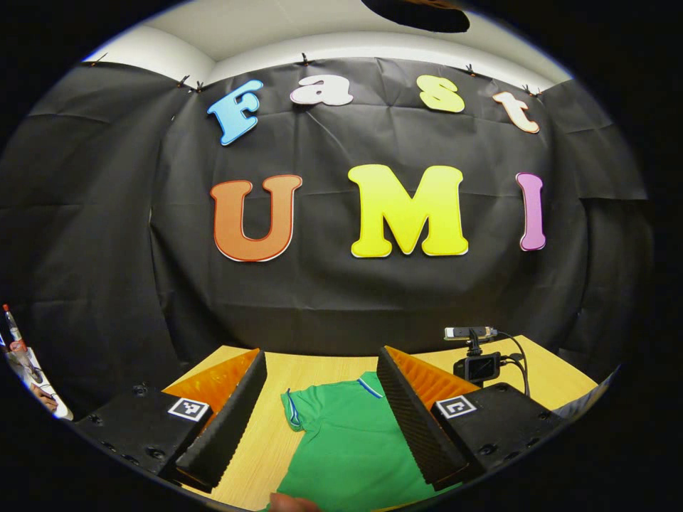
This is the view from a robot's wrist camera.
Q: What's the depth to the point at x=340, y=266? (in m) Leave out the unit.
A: 0.617
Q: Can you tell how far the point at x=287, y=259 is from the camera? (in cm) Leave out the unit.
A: 62.6
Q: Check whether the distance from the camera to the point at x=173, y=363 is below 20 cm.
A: No
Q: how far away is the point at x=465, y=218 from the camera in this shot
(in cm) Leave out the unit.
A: 57.9
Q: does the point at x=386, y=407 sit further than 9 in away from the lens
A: Yes
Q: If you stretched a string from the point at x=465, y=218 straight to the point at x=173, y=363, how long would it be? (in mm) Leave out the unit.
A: 1124
